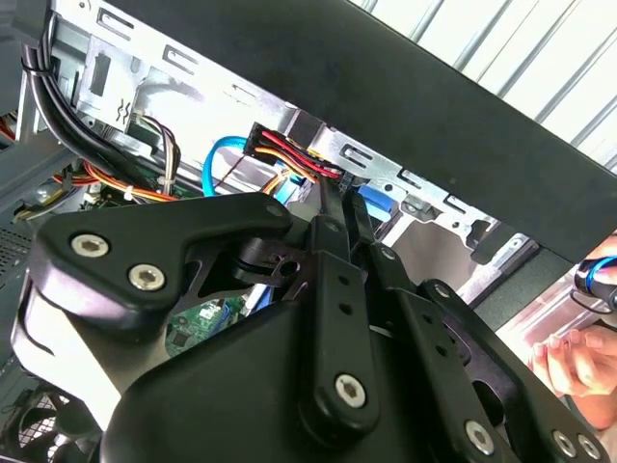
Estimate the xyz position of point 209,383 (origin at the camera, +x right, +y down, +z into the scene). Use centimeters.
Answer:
(-1.6, 2.5, 6.2)

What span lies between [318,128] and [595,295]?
1.179 feet

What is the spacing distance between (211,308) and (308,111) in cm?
31.4

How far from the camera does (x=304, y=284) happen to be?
0.324ft

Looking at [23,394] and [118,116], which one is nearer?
[118,116]

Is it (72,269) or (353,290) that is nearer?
(72,269)

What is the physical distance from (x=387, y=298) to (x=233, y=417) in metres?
0.06

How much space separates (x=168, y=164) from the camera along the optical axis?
0.26 meters

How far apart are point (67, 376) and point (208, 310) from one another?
33.7 centimetres

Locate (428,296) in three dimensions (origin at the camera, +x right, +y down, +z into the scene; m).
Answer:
(0.036, 0.020, 0.115)

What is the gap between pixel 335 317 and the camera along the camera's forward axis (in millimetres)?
79

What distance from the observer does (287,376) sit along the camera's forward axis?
0.07m

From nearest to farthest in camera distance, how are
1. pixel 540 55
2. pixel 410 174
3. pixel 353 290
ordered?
pixel 353 290 → pixel 410 174 → pixel 540 55

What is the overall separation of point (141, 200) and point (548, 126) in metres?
0.31

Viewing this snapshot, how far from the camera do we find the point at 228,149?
31.9 centimetres

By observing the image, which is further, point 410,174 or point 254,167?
point 254,167

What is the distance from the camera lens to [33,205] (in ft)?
1.06

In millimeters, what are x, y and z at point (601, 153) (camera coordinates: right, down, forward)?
(241, -62, 309)

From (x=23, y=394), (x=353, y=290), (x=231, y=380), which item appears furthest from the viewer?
(x=23, y=394)

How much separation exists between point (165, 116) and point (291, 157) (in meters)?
0.19

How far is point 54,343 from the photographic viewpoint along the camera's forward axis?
0.07 meters

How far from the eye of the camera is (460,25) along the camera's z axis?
0.26 m

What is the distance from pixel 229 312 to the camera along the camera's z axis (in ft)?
1.25
